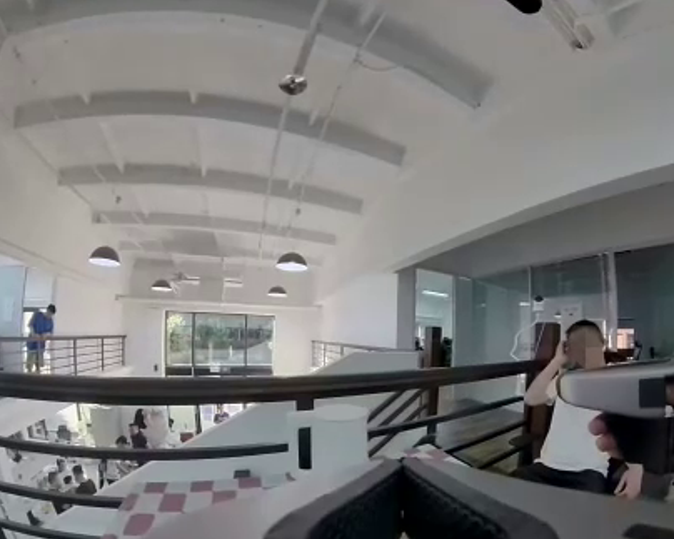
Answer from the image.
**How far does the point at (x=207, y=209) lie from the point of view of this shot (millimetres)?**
Approximately 5310 millimetres

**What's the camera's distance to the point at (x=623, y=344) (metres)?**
Approximately 1.653 metres

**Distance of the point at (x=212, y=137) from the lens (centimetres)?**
Approximately 349.8 centimetres

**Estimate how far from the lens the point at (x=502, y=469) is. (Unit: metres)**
Approximately 1.485 metres

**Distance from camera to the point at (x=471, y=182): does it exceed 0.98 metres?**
Yes

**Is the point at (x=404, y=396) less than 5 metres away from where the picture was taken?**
Yes

